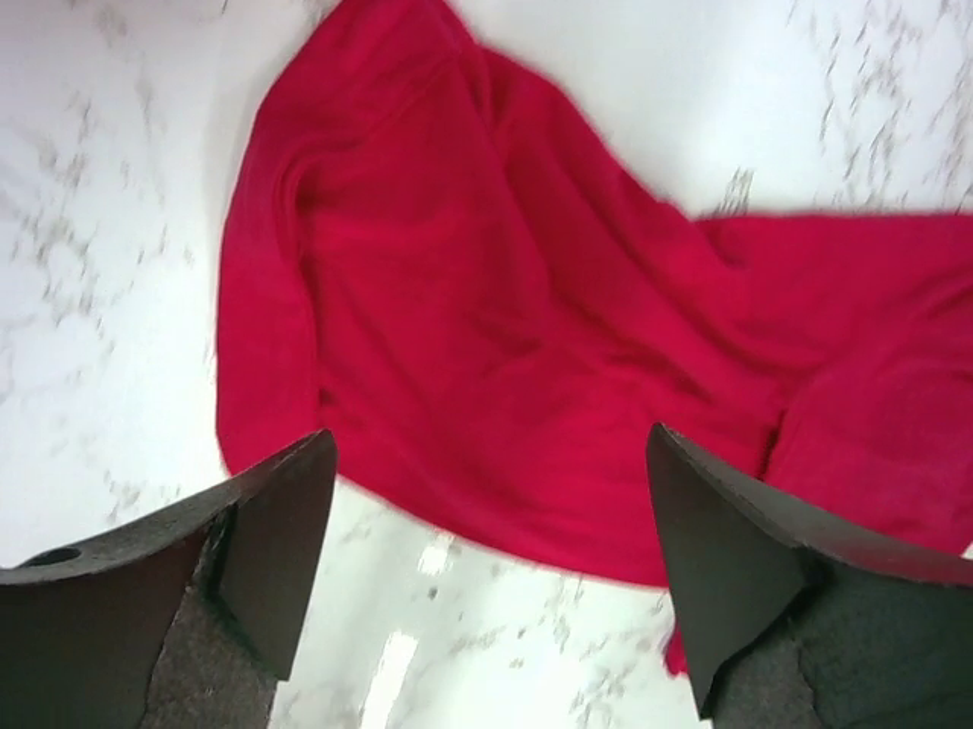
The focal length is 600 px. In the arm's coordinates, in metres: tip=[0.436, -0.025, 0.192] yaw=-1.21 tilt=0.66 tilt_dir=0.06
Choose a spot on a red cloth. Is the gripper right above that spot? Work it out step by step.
Red cloth: at (458, 292)
Going straight down, the gripper lands at: (419, 321)
Gap right in the picture ≈ 0.021 m
Gap up in the picture ≈ 0.015 m
Picture right, in the arm's axes = (cos(yaw), sin(yaw)) = (cos(-1.21), sin(-1.21)) = (0.353, -0.936)
Picture up, in the arm's axes = (-sin(yaw), cos(yaw)) = (0.936, 0.353)
Move = gap right × picture right + gap up × picture up = 0.021 × (0.353, -0.936) + 0.015 × (0.936, 0.353) = (0.021, -0.014) m
New position = tip + move = (0.436, -0.025) + (0.021, -0.014) = (0.457, -0.039) m
Length of the move = √(0.021² + (-0.014)²) = 0.025 m
Lined up (within 0.02 m)? 0.025 ≥ 0.02, so no
